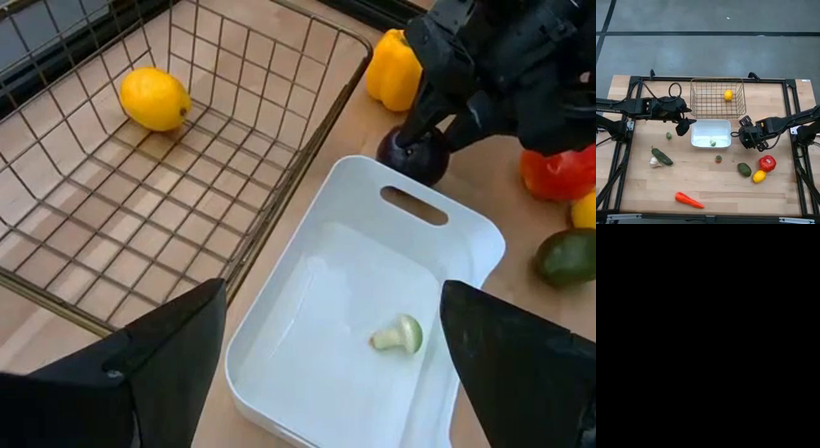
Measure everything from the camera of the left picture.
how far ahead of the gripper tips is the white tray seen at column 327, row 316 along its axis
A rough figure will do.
The white tray seen at column 327, row 316: 18 cm.
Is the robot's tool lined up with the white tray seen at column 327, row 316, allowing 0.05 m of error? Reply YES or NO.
NO.
